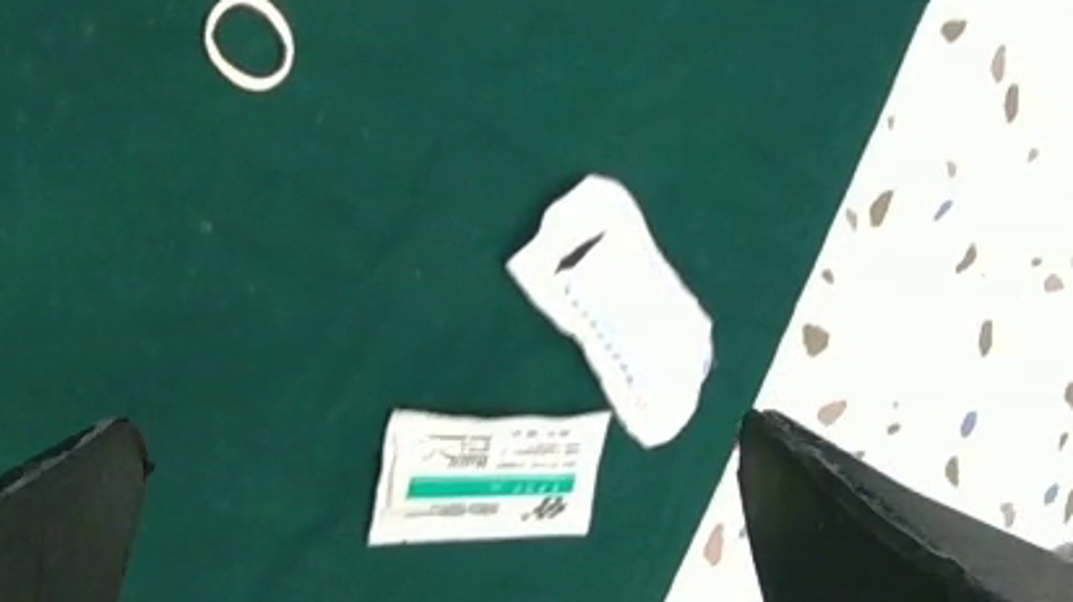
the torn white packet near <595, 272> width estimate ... 4.6 cm
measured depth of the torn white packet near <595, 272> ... 36.5 cm
